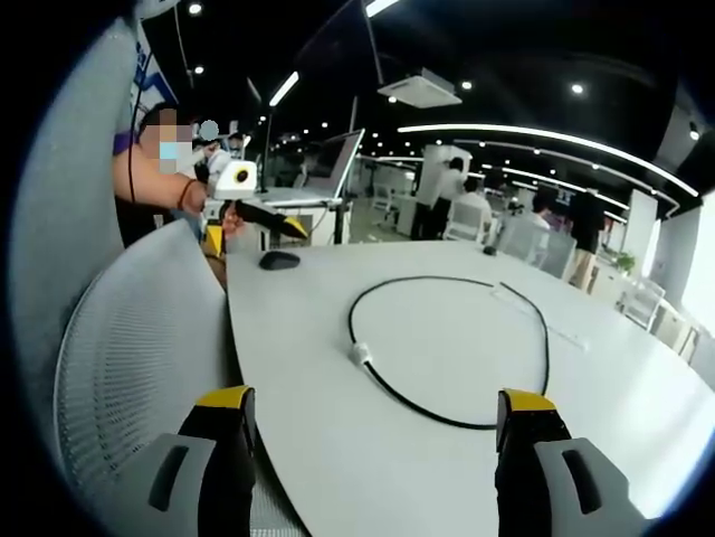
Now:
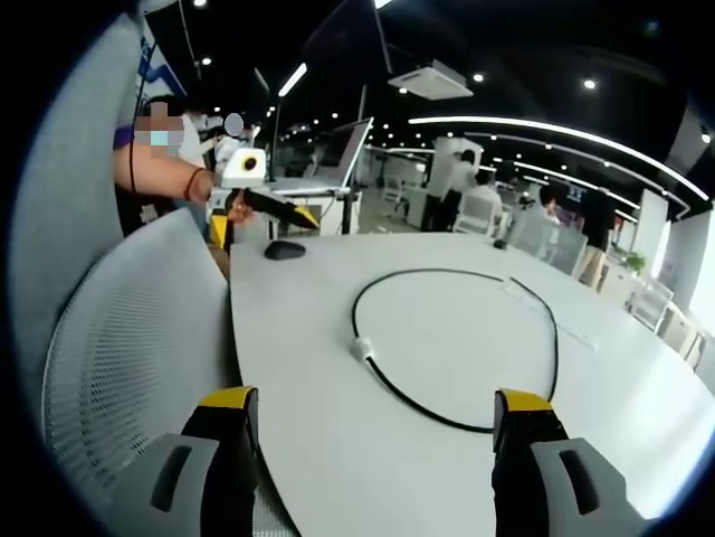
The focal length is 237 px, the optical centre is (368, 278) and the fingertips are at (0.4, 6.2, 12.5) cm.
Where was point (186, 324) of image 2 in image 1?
[187, 332]
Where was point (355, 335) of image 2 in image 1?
[353, 341]
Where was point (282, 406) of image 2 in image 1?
[284, 410]
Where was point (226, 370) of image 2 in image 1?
[227, 376]
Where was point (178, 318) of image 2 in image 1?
[180, 326]
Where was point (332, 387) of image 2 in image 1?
[332, 391]
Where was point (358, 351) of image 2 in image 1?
[356, 356]
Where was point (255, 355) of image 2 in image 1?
[256, 361]
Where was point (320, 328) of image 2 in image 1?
[317, 335]
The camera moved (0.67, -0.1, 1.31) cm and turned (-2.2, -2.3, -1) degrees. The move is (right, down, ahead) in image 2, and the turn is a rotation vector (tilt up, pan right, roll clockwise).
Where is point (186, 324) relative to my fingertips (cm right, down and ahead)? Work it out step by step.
Match in image 1: (187, 332)
Lens distortion: too large to triangulate
Depth: about 21.5 cm
Right of the camera: about -21.5 cm
Down from the camera: about 5.5 cm
Offset = (right, down, depth) - fingertips = (-21.5, 5.5, 21.5) - (0.4, 6.2, 12.5) = (-21.9, -0.7, 9.0) cm
Would the fingertips close on that exact spot? no
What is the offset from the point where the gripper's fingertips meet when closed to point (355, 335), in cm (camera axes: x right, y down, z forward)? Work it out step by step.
Match in image 1: (353, 341)
Lens distortion: small
Without the rotation = (353, 341) rotated by (2.2, 2.3, 1) degrees = (362, 331)
Shift in x = 362 - 355 = 7 px, too small to triangulate
Depth: about 32.1 cm
Right of the camera = (x - centre x) * depth / focal length = (355 - 368) * 32.1 / 237 = -1.8 cm
Down from the camera = (y - centre y) * depth / focal length = (335 - 278) * 32.1 / 237 = 7.7 cm
Offset = (right, down, depth) - fingertips = (-1.8, 7.7, 32.1) - (0.4, 6.2, 12.5) = (-2.2, 1.5, 19.6) cm
Would the fingertips close on that exact spot? no
